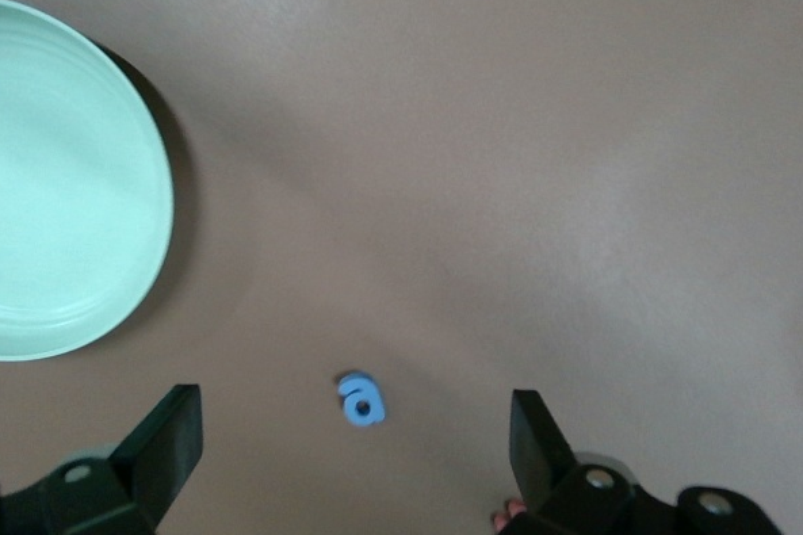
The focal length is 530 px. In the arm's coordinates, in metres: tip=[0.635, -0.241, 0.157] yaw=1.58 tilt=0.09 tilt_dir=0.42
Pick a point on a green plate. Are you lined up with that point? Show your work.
Green plate: at (62, 182)
Spot straight below the gripper: (363, 272)
Gap right in the image ~ -0.172 m
Gap up in the image ~ 0.061 m
Image right, in the arm's axes = (cos(yaw), sin(yaw)) = (cos(1.58), sin(1.58)) = (-0.009, 1.000)
Image up, in the arm's axes = (-sin(yaw), cos(yaw)) = (-1.000, -0.009)
Move = gap right * image right + gap up * image up = -0.172 * (-0.009, 1.000) + 0.061 * (-1.000, -0.009) = (-0.059, -0.173) m
Target = tip + move = (0.635, -0.241) + (-0.059, -0.173) = (0.576, -0.414) m
Distance to move = sqrt((-0.059)**2 + (-0.173)**2) = 0.183 m
Lined up (within 0.02 m)? 0.183 >= 0.02, so no
